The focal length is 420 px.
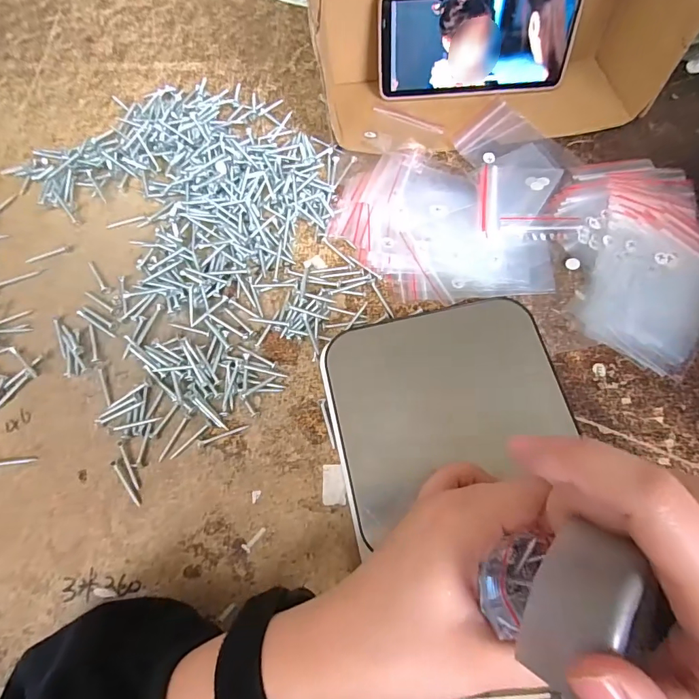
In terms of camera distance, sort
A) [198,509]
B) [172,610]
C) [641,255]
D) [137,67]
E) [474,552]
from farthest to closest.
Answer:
[137,67], [641,255], [198,509], [172,610], [474,552]

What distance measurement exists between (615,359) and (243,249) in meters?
0.288

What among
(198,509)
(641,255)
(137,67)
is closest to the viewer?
(198,509)

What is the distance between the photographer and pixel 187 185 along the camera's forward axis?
1.108 ft

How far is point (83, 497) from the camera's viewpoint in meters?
0.280

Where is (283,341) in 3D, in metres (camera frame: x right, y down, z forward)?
(-0.048, -0.006, 0.311)

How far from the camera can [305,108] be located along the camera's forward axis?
38.5 cm

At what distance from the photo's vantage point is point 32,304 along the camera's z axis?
0.327m

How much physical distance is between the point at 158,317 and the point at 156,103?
0.679ft

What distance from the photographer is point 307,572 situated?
0.854ft

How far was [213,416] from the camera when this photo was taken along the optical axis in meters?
0.291

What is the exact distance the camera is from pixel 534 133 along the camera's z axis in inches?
14.27

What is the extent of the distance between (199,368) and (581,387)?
0.880ft

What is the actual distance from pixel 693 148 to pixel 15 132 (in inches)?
23.76

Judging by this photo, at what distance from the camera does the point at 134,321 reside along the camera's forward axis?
0.317 metres

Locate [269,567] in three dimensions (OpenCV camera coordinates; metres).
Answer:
(-0.048, 0.133, 0.263)

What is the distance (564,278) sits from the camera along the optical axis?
32.1 cm

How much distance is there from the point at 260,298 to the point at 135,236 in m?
0.118

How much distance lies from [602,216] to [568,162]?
0.061 metres

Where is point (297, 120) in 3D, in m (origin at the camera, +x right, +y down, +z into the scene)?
(-0.047, -0.208, 0.379)

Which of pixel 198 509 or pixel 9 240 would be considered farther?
pixel 9 240

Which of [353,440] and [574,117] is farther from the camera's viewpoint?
[574,117]
